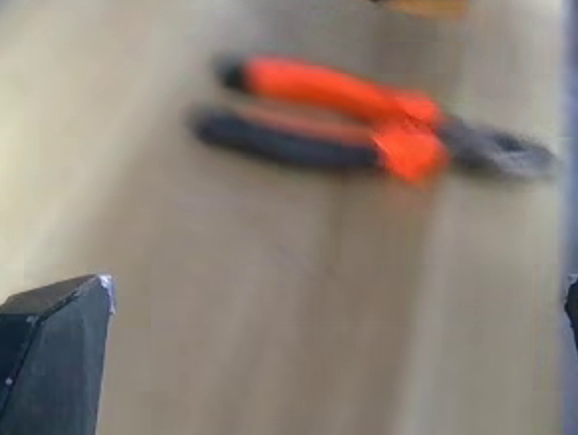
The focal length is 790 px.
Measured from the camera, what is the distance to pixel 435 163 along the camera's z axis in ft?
1.197

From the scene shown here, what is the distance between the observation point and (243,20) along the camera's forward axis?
0.428 m

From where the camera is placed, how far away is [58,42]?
0.389m

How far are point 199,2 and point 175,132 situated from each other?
0.111 metres

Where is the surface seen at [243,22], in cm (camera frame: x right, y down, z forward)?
(-2.5, -10.6, 42.8)

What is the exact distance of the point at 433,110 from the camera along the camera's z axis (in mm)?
372

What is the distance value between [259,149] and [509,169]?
0.384ft

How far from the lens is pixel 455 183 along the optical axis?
0.360m

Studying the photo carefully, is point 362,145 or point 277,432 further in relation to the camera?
point 362,145

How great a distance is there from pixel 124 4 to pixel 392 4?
154 mm

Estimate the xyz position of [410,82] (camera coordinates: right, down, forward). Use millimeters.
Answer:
(63, -71, 414)

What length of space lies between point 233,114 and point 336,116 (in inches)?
2.18

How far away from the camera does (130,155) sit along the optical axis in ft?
1.118

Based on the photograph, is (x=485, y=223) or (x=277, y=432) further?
(x=485, y=223)

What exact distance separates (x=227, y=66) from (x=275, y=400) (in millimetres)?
187

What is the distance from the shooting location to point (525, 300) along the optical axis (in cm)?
31.6

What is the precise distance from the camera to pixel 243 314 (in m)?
0.290

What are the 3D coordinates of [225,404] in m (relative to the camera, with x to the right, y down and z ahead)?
(-0.022, 0.063, 0.263)

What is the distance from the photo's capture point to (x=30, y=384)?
0.241ft

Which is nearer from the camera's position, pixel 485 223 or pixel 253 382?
pixel 253 382

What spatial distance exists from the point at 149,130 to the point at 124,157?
0.073 feet
